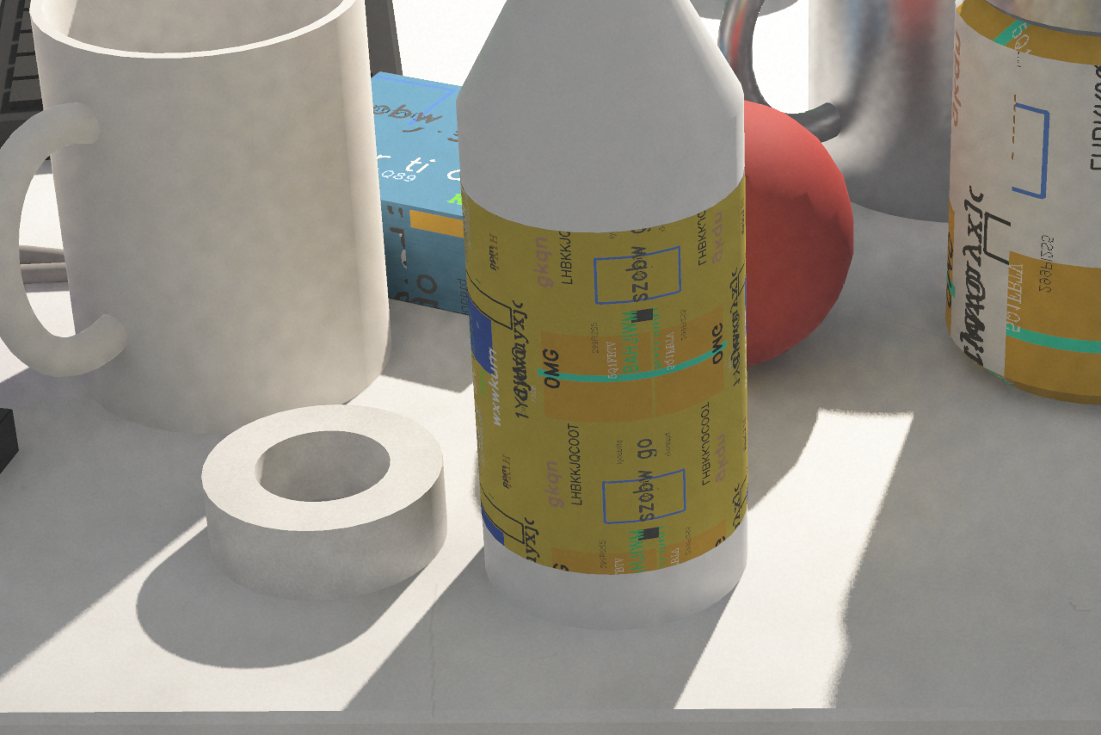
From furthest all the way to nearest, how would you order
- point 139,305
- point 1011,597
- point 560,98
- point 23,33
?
point 23,33 > point 139,305 > point 1011,597 > point 560,98

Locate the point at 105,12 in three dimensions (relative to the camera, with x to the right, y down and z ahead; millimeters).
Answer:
(-115, -92, 733)

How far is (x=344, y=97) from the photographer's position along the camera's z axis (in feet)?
2.281

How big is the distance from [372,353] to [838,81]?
16.5cm

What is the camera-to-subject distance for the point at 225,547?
0.656m

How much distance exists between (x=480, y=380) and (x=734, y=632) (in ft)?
0.262

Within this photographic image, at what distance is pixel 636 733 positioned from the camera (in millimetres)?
610

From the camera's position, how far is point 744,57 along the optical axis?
784 mm

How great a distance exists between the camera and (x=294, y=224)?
0.696m

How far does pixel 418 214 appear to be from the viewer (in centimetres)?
75.8

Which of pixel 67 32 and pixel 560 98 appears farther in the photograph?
pixel 67 32

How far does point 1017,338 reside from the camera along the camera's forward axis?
0.706 m

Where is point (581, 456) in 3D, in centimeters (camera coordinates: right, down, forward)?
(0.7, 1.9, 61.3)

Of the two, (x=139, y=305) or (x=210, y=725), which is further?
(x=139, y=305)

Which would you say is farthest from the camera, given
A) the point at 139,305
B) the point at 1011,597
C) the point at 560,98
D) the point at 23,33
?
the point at 23,33

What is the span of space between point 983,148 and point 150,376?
0.705ft

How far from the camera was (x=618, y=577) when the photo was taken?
2.060 ft

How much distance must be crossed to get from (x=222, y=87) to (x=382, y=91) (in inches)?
6.18

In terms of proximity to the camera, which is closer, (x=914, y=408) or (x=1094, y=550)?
(x=1094, y=550)

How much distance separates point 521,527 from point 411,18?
0.358 meters

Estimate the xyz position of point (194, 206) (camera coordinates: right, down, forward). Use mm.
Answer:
(-86, -39, 686)

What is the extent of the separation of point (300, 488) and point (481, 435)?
0.228 feet

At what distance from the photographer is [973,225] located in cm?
70.5
